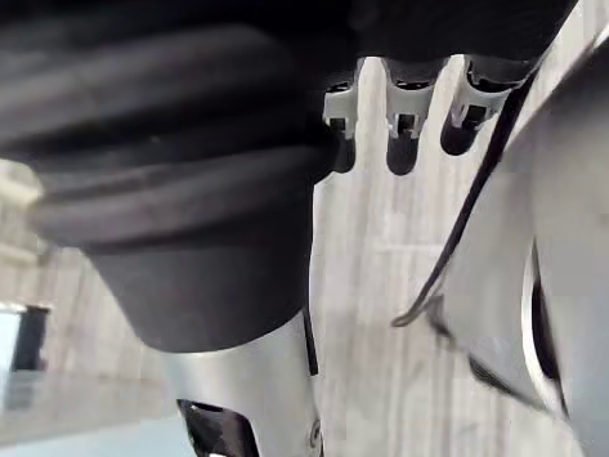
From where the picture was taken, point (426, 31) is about 3.2 inches away.
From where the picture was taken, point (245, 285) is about 2.4 inches away.
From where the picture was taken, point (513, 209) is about 3.6 inches away.
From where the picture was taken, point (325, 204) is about 26.4 inches away.
